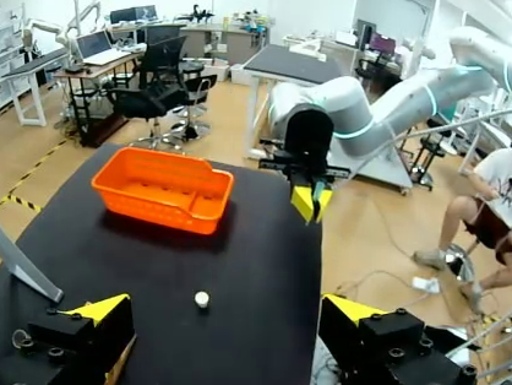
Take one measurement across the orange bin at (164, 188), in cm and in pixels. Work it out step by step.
Real size ≈ 17.2 cm
Opposite edges: (152, 224), (170, 152)
Size in the image = √((170 - 152)² + (224 - 152)²) = 74 px
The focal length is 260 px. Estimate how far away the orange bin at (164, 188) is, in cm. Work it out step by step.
Depth = focal length × real size / size in the image = 260 × 17.2 / 74 = 60.4 cm
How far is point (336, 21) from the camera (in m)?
3.561
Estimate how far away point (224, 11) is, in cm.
394.8
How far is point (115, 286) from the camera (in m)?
0.447
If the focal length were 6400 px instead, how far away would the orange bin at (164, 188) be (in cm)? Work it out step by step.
Depth = focal length × real size / size in the image = 6400 × 17.2 / 74 = 1487.6 cm
